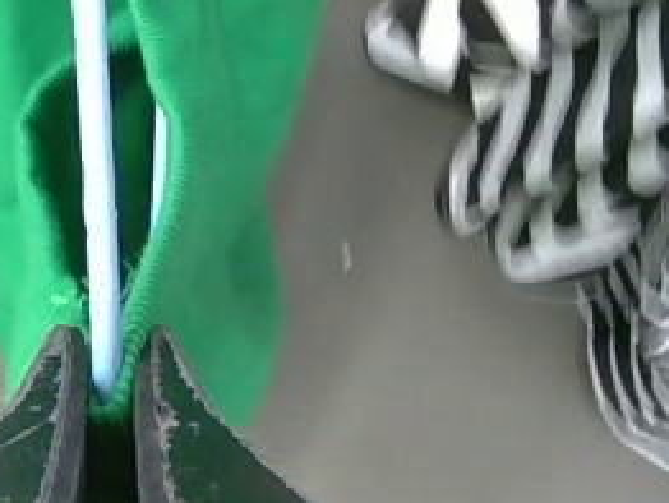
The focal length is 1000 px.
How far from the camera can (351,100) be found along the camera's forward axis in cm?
51.5

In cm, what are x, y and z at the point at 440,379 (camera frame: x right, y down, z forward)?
(4.7, 5.9, 49.0)

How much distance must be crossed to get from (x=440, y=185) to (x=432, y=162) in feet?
0.041

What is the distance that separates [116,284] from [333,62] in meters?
0.403

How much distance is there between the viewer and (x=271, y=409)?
48.1 cm

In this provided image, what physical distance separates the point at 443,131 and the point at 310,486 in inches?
7.29

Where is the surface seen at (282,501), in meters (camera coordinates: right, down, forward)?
(-0.005, 0.021, 0.087)

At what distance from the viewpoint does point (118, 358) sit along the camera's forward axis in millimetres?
124

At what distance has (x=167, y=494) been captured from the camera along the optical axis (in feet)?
0.280

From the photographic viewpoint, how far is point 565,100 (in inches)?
15.91

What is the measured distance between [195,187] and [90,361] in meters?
0.035

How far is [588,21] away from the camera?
375mm

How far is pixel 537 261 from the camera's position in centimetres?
45.9

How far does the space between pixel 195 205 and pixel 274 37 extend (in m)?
0.045

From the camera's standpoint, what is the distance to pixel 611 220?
39.9 cm

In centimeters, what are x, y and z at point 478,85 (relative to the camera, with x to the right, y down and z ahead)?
(6.5, -7.8, 48.6)

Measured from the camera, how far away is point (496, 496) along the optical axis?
18.91 inches
